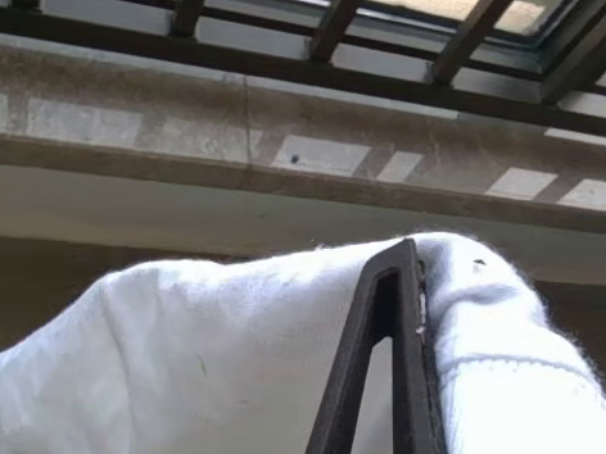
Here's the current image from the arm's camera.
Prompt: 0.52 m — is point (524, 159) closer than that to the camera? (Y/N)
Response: N

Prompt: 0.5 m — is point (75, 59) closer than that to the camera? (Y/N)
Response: N

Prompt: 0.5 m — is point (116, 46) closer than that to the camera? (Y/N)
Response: N

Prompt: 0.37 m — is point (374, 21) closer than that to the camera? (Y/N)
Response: N

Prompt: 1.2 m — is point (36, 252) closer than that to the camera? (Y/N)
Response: Y

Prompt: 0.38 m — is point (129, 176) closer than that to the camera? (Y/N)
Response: N

